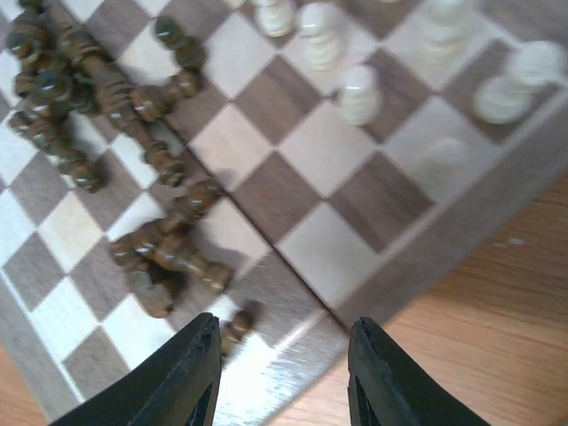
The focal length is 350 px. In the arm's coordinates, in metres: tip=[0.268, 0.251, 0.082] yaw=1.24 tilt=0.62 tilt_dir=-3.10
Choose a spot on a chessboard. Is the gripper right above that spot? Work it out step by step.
Chessboard: pixel (334, 235)
Where the gripper would land: (317, 302)
Error right in the image ≈ 0.008 m
Error up in the image ≈ 0.027 m
Image right, in the arm's axes = (cos(yaw), sin(yaw)) = (cos(1.24), sin(1.24)) = (0.325, 0.946)
Image up, in the arm's axes = (-sin(yaw), cos(yaw)) = (-0.946, 0.325)
Move = error right × image right + error up × image up = 0.008 × (0.325, 0.946) + 0.027 × (-0.946, 0.325) = (-0.023, 0.016) m
Goal = tip + move = (0.268, 0.251) + (-0.023, 0.016) = (0.245, 0.267) m
Distance to move = √((-0.023)² + 0.016²) = 0.028 m
Lined up (within 0.02 m)? 0.028 ≥ 0.02, so no
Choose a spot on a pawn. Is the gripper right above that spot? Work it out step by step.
Pawn: pixel (359, 97)
Where the gripper would land: (317, 302)
Error right in the image ≈ 0.020 m
Error up in the image ≈ 0.074 m
Image right, in the arm's axes = (cos(yaw), sin(yaw)) = (cos(1.24), sin(1.24)) = (0.325, 0.946)
Image up, in the arm's axes = (-sin(yaw), cos(yaw)) = (-0.946, 0.325)
Move = error right × image right + error up × image up = 0.020 × (0.325, 0.946) + 0.074 × (-0.946, 0.325) = (-0.064, 0.043) m
Goal = tip + move = (0.268, 0.251) + (-0.064, 0.043) = (0.204, 0.294) m
Distance to move = √((-0.064)² + 0.043²) = 0.077 m
Lined up (within 0.02 m)? 0.077 ≥ 0.02, so no
